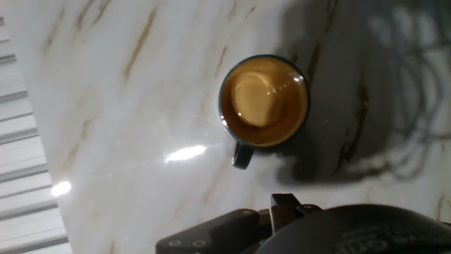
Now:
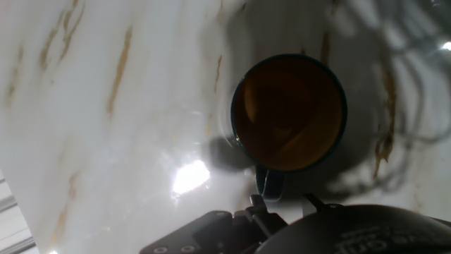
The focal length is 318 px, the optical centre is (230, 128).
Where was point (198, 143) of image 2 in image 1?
[194, 115]
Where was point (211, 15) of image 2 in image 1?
[225, 11]
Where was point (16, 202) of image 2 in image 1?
[38, 134]
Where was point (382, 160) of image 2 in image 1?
[345, 160]
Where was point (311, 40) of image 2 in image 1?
[305, 48]
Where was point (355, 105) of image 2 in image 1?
[330, 110]
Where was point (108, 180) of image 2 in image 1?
[115, 131]
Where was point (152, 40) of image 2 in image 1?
[172, 22]
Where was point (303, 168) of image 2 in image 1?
[266, 147]
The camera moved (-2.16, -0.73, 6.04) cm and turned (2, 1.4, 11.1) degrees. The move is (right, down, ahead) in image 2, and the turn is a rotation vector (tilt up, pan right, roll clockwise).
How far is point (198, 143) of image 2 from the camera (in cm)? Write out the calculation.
Match in image 1: (194, 115)
Lens distortion: small
Corrected for the turn = (194, 115) rotated by (-2, -1.4, -11.1) degrees = (185, 134)
Parallax in x = 185 - 198 = -13 px
Pixels from centre = 185 - 230 = -45 px
Depth = (focal length · move right - pixels from centre · move ahead) / parallax = (318 · (-2.16) - (-45) · 6.04) / (-13) = (-686.88 - (-271.8)) / (-13) = -415.08 / (-13) = 31.9 cm
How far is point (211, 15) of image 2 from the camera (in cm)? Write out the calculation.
Match in image 1: (225, 11)
Lens distortion: small
Corrected for the turn = (225, 11) rotated by (-2, -1.4, -11.1) degrees = (196, 27)
Parallax in x = 196 - 211 = -15 px
Pixels from centre = 196 - 230 = -34 px
Depth = (focal length · move right - pixels from centre · move ahead) / parallax = (318 · (-2.16) - (-34) · 6.04) / (-15) = (-686.88 - (-205.36)) / (-15) = -481.52 / (-15) = 32.1 cm
